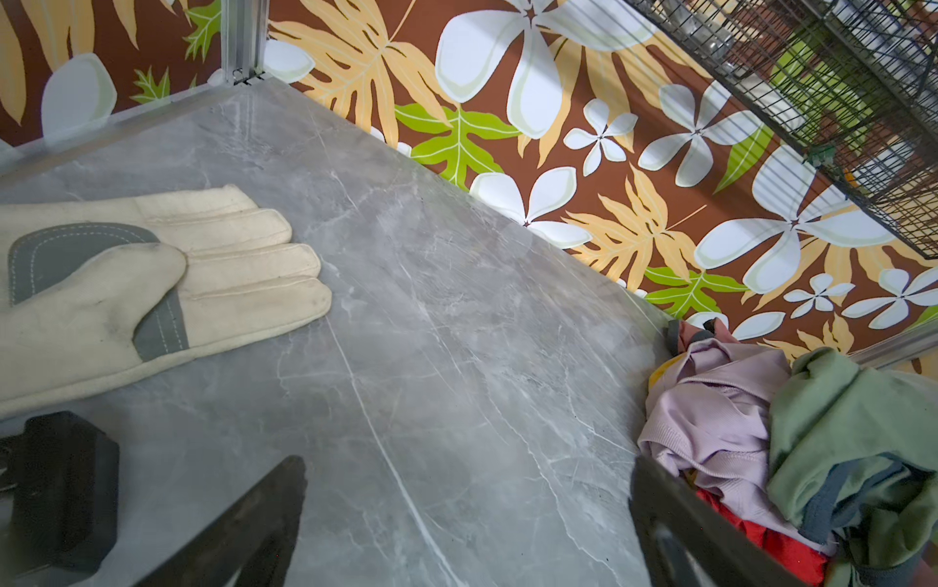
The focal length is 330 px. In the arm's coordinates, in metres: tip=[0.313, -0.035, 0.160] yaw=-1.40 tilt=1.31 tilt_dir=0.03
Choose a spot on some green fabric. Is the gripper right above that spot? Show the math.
Green fabric: pixel (845, 412)
Spot straight below the gripper: (336, 570)
Error right in the picture ≈ 0.399 m
Error up in the picture ≈ 0.113 m
Picture right, in the arm's axes = (cos(yaw), sin(yaw)) = (cos(-1.40), sin(-1.40)) = (0.170, -0.985)
Picture up, in the arm's axes = (-sin(yaw), cos(yaw)) = (0.985, 0.170)
Move = error right · picture right + error up · picture up = 0.399 · (0.170, -0.985) + 0.113 · (0.985, 0.170) = (0.179, -0.374) m
Target = tip + move = (0.313, -0.035) + (0.179, -0.374) = (0.492, -0.409) m
Length of the move = √(0.179² + (-0.374)²) = 0.415 m
Lined up (within 0.02 m)? 0.415 ≥ 0.02, so no
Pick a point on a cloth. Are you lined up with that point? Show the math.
Cloth: pixel (705, 431)
Spot straight below the gripper: (336, 570)
Error right in the picture ≈ 0.315 m
Error up in the picture ≈ 0.113 m
Picture right, in the arm's axes = (cos(yaw), sin(yaw)) = (cos(-1.40), sin(-1.40)) = (0.170, -0.985)
Picture up, in the arm's axes = (-sin(yaw), cos(yaw)) = (0.985, 0.170)
Move = error right · picture right + error up · picture up = 0.315 · (0.170, -0.985) + 0.113 · (0.985, 0.170) = (0.165, -0.291) m
Target = tip + move = (0.313, -0.035) + (0.165, -0.291) = (0.478, -0.326) m
Length of the move = √(0.165² + (-0.291)²) = 0.335 m
Lined up (within 0.02 m)? 0.335 ≥ 0.02, so no
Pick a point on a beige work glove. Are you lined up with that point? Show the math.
Beige work glove: pixel (141, 284)
Spot straight below the gripper: (336, 570)
Error right in the picture ≈ -0.157 m
Error up in the picture ≈ 0.117 m
Picture right, in the arm's axes = (cos(yaw), sin(yaw)) = (cos(-1.40), sin(-1.40)) = (0.170, -0.985)
Picture up, in the arm's axes = (-sin(yaw), cos(yaw)) = (0.985, 0.170)
Move = error right · picture right + error up · picture up = -0.157 · (0.170, -0.985) + 0.117 · (0.985, 0.170) = (0.089, 0.175) m
Target = tip + move = (0.313, -0.035) + (0.089, 0.175) = (0.402, 0.140) m
Length of the move = √(0.089² + 0.175²) = 0.196 m
Lined up (within 0.02 m)? 0.196 ≥ 0.02, so no
